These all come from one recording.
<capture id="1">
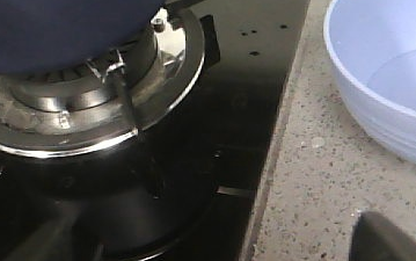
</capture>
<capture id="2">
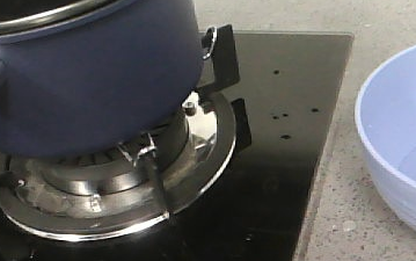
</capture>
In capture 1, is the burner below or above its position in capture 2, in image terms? above
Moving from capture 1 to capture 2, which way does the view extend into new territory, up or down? up
